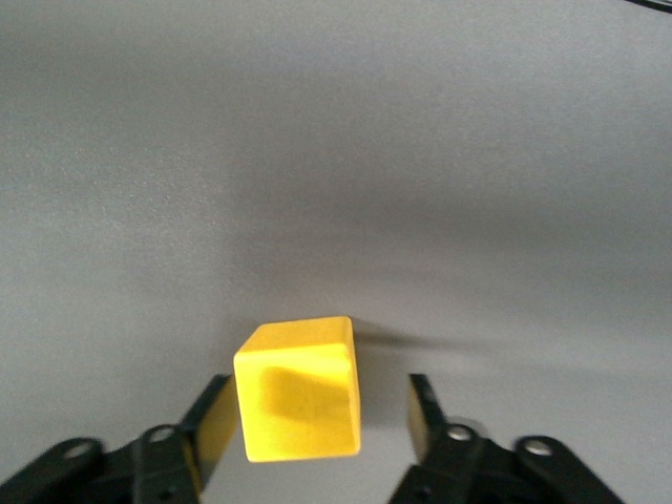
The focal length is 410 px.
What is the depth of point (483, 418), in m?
0.221
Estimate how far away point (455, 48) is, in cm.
20.3
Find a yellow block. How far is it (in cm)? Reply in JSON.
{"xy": [295, 368], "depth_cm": 17.0}
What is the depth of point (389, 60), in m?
0.204
